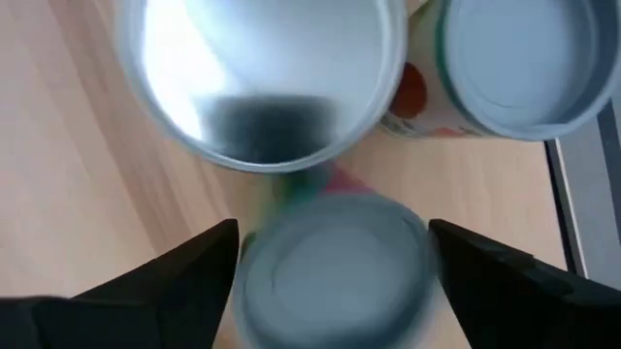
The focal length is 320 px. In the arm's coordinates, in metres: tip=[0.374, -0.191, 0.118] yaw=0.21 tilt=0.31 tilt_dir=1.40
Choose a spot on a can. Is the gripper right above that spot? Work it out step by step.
Can: at (511, 69)
Where the gripper would land: (339, 229)
Offset right in the image ~ 0.051 m
Offset up in the image ~ 0.053 m
Image right, in the arm's axes = (cos(yaw), sin(yaw)) = (cos(0.21), sin(0.21)) = (0.978, 0.208)
Image up, in the arm's axes = (-sin(yaw), cos(yaw)) = (-0.208, 0.978)
Move = offset right * image right + offset up * image up = 0.051 * (0.978, 0.208) + 0.053 * (-0.208, 0.978) = (0.039, 0.062) m
New position = tip + move = (0.374, -0.191) + (0.039, 0.062) = (0.413, -0.129) m
Length of the move = sqrt(0.039**2 + 0.062**2) = 0.073 m
Lined up (within 0.02 m)? 0.073 >= 0.02, so no
